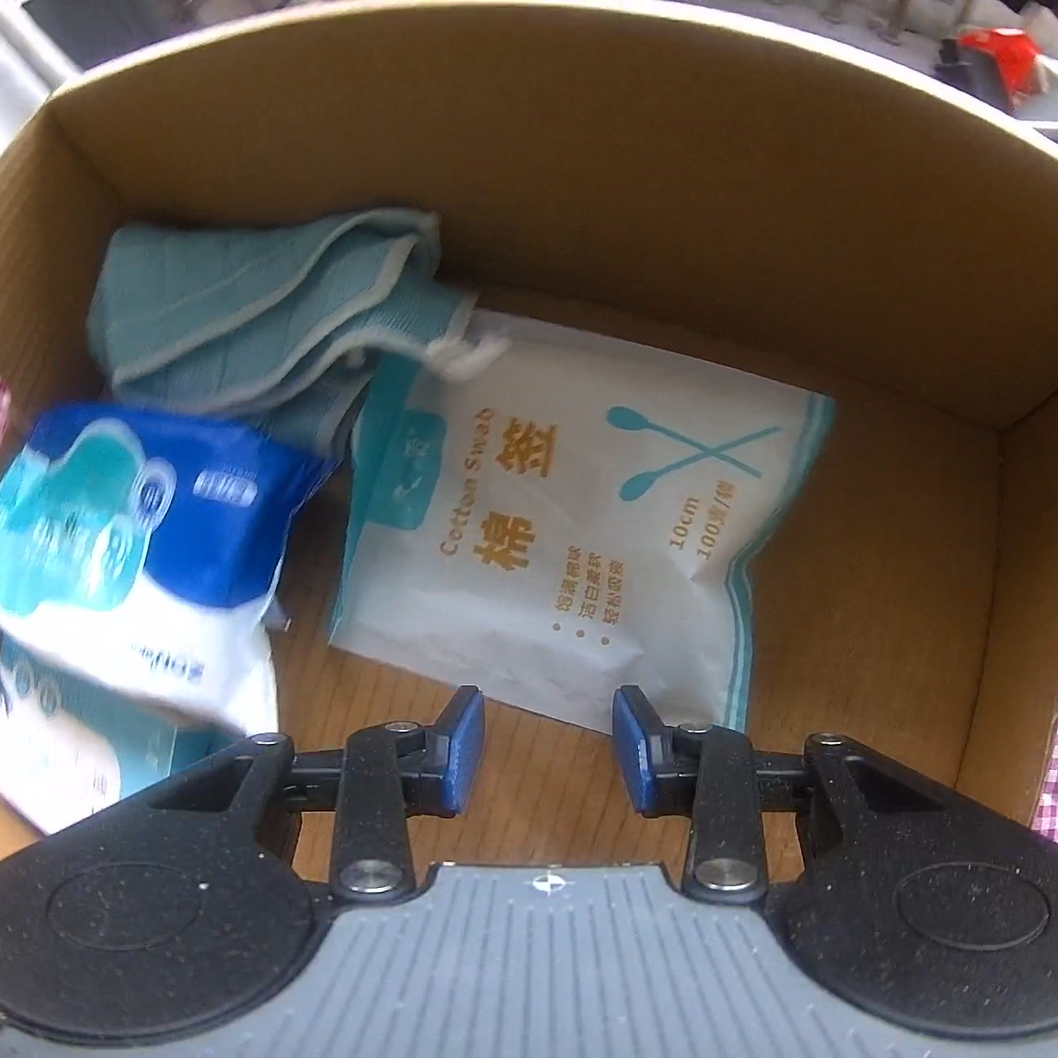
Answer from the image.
Operator: Work out how far the light blue flat box seen at (56, 749) is from the camera's viewpoint.
[1] 270 millimetres
[2] 473 millimetres
[3] 154 millimetres
Robot: 3
Operator: Determine whether the white cotton swab bag seen at (579, 522) is wider than 200 millimetres.
[1] No
[2] Yes
Robot: 1
Operator: What's the range from the camera to the blue-and-white wipes pack seen at (140, 522)?
[1] 150 millimetres
[2] 277 millimetres
Robot: 1
Operator: Which lies at the greater depth: the open cardboard box seen at (717, 163) or the folded teal towel seen at (254, 325)?
[1] the folded teal towel
[2] the open cardboard box
Robot: 1
